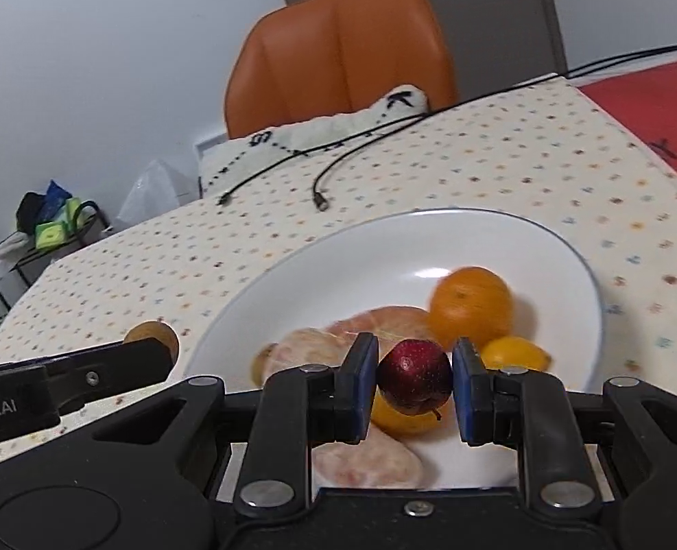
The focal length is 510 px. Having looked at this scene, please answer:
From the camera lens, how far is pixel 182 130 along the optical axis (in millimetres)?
1792

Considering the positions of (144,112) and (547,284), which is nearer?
(547,284)

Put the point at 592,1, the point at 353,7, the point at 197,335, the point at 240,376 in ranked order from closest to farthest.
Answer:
the point at 240,376, the point at 197,335, the point at 353,7, the point at 592,1

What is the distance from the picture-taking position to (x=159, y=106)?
1.741m

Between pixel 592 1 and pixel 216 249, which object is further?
pixel 592 1

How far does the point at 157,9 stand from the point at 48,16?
0.470 meters

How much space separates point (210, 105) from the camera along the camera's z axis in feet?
5.717

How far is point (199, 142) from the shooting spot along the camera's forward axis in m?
1.816

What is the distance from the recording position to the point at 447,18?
1.559 metres

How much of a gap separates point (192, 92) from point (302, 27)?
3.053 ft

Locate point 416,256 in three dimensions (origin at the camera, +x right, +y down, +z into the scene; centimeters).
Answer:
(4.6, -1.1, 29.9)

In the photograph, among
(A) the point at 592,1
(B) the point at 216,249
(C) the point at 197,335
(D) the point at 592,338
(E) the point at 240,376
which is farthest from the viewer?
(A) the point at 592,1

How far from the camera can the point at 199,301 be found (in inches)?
15.98

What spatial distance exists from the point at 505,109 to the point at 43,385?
1.589ft

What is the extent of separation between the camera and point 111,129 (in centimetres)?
178.1

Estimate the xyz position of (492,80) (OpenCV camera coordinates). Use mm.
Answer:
(540, -693, 1678)

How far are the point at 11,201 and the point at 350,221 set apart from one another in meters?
2.134

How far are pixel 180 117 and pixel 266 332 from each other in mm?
1677

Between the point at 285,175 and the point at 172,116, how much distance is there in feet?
4.604

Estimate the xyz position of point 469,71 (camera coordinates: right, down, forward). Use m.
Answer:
(0.450, -0.715, 1.664)

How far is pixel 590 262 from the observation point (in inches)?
10.56

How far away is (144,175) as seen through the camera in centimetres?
167.2

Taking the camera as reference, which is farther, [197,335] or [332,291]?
[197,335]
